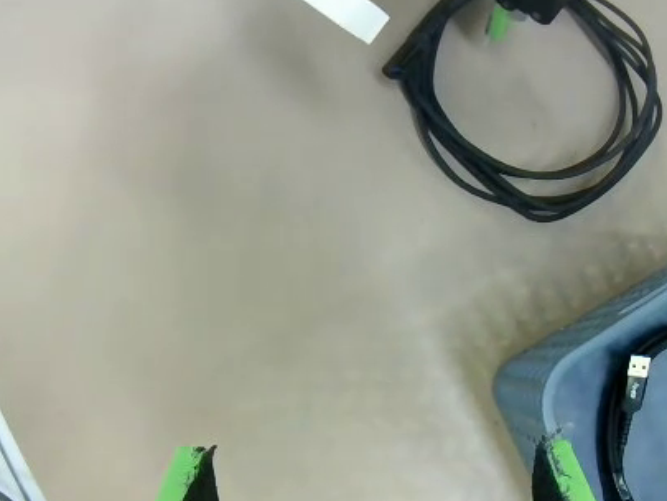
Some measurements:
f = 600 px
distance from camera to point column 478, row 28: 14.6 in
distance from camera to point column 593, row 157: 13.6 in
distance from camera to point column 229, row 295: 13.8 in
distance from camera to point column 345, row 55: 14.6 in
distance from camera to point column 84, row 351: 13.6 in
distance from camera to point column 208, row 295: 13.8 in
